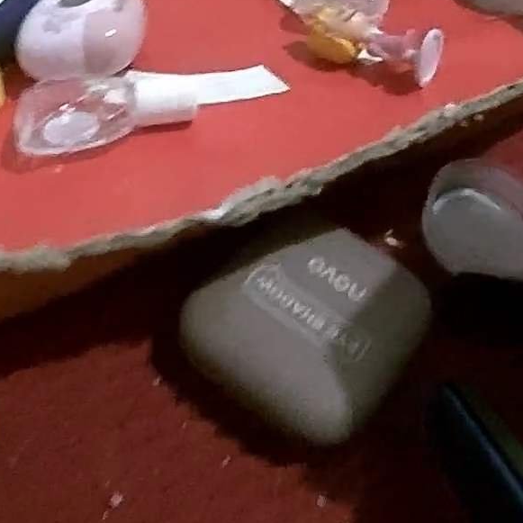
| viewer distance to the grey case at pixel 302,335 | 11.1 cm |
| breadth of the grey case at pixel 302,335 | 4.4 cm |
